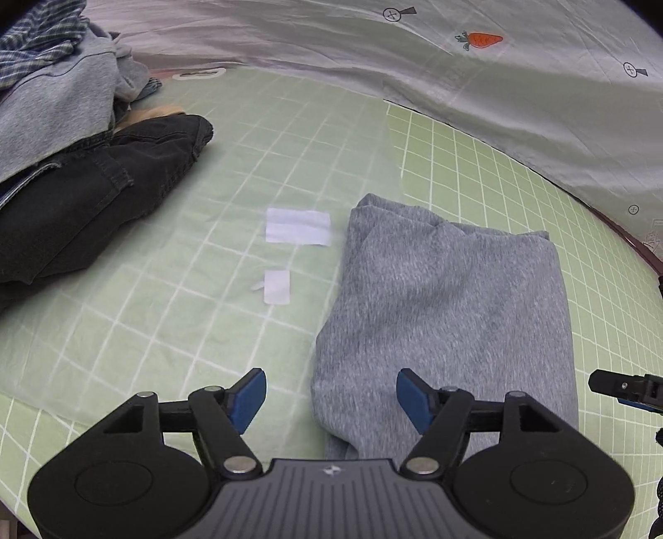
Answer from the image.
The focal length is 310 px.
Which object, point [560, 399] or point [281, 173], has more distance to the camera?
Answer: point [281, 173]
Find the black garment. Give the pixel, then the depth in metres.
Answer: [83, 194], 0.18 m
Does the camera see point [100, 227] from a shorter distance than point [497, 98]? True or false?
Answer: true
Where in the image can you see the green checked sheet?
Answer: [314, 137]
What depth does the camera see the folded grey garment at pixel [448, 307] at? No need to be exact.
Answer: 0.23 m
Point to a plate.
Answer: no plate in this image
